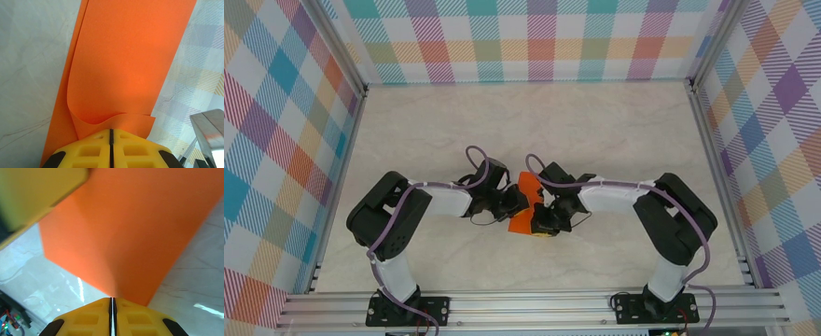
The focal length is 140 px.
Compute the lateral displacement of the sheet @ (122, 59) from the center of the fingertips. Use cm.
0.7 to the right
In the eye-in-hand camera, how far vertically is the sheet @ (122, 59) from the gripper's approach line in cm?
5.0 up
